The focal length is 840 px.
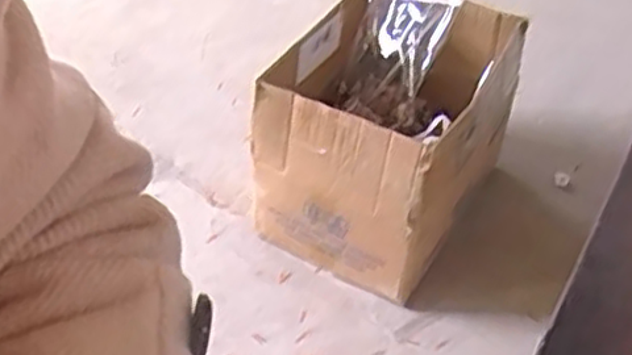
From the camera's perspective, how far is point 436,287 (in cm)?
133.4

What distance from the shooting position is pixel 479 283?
1.311 m

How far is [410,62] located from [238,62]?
470mm

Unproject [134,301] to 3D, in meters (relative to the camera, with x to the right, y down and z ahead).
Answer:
(-0.068, 0.047, 0.320)

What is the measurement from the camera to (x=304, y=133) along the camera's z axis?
3.754 feet

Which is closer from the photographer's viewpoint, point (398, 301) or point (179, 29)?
point (398, 301)

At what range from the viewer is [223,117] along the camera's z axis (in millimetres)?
1569

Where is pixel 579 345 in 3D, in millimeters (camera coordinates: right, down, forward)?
(121, 77, 379)

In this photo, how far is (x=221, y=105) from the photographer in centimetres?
157.3

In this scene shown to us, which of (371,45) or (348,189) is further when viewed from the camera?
(371,45)

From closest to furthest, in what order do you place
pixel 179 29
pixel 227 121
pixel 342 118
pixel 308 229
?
pixel 342 118
pixel 308 229
pixel 227 121
pixel 179 29

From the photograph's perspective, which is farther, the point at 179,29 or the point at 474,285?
the point at 179,29

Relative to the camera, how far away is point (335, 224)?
1.203 metres

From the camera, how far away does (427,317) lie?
4.110 feet

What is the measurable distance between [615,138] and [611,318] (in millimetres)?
1217

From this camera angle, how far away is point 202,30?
5.861ft

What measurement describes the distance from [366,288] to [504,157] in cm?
44.8

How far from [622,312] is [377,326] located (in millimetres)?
860

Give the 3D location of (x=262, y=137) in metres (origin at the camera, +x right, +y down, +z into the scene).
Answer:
(-0.075, -0.057, 1.185)

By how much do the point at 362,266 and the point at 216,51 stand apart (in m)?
0.687

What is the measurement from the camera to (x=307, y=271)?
4.273 ft

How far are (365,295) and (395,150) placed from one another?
28.9cm

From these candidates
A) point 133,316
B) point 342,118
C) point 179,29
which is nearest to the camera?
point 133,316
